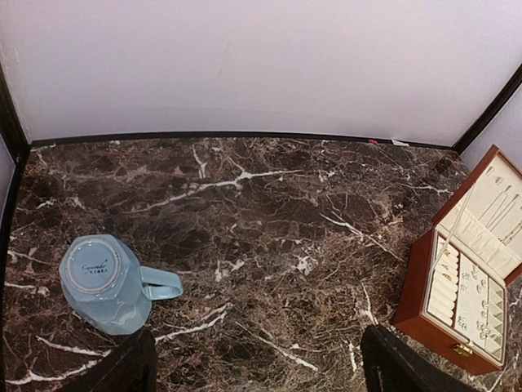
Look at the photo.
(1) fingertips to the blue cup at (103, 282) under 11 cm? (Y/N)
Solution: N.
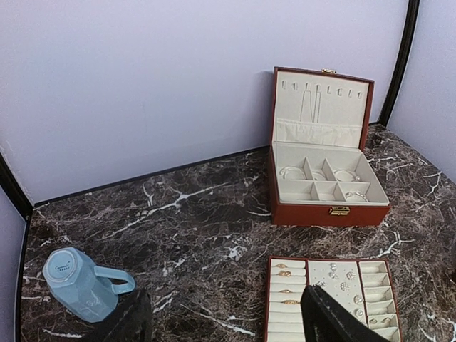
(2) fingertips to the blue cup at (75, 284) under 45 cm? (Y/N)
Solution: Y.
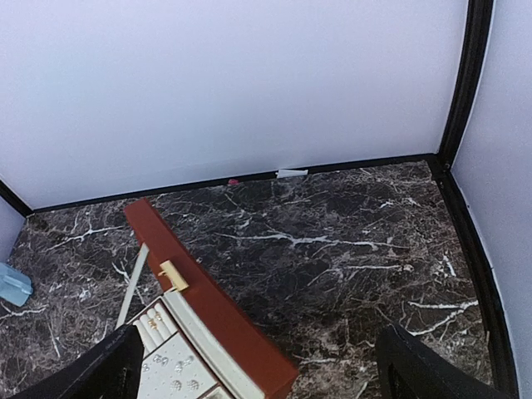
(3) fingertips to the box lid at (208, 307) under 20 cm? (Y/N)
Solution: Y.
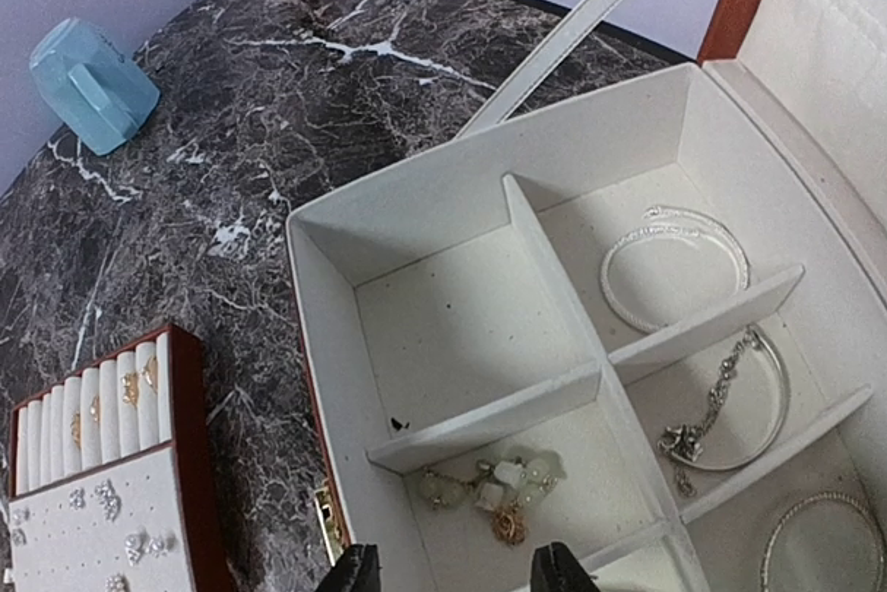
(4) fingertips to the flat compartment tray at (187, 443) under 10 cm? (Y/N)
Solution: N.
